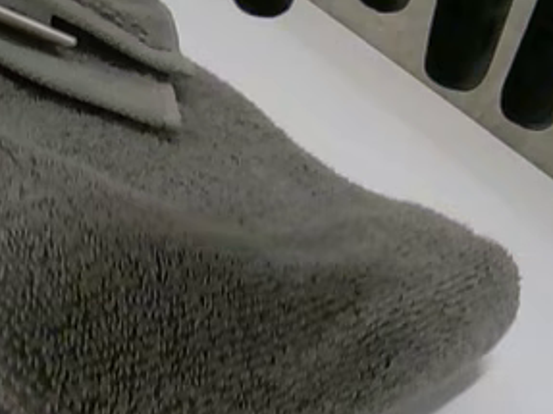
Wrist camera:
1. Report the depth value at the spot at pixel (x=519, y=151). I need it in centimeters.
~69.2 cm
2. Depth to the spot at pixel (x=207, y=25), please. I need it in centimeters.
~59.1 cm
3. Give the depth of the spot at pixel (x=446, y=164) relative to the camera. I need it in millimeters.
~574 mm
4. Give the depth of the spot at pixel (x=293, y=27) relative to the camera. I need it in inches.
~27.4 in
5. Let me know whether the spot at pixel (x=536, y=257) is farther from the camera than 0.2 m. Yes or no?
Yes
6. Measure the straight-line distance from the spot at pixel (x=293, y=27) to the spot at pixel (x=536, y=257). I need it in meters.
~0.310 m
